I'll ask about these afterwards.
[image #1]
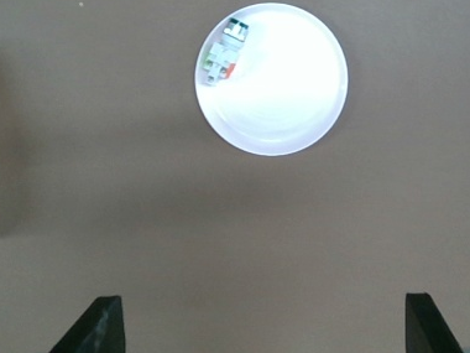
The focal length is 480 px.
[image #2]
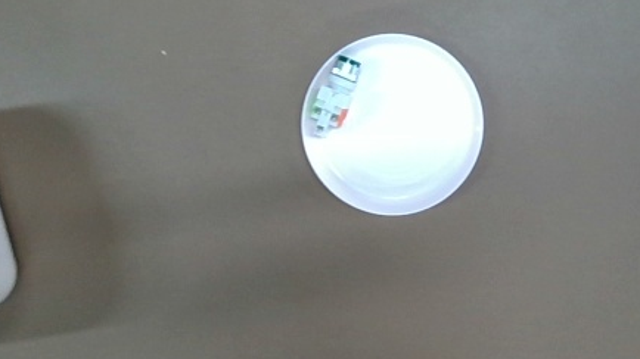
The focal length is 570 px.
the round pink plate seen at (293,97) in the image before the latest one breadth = 18.6 cm
